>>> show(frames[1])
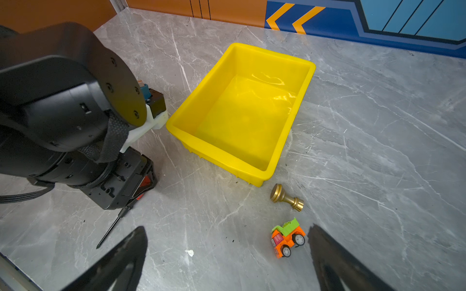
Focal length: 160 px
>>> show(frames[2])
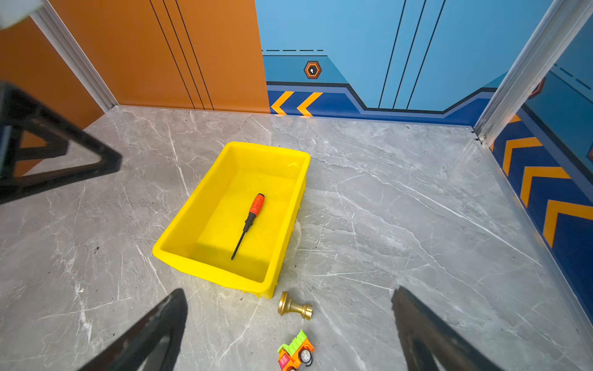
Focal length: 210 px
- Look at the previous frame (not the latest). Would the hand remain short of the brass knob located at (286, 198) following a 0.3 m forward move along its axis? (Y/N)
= N.
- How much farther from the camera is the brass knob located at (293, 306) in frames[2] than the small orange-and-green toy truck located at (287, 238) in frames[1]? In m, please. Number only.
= 0.068
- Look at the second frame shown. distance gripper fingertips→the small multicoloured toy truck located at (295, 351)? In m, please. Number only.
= 0.206
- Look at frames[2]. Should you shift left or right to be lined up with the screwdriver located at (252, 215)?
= left
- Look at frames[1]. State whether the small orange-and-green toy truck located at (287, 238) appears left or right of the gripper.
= right
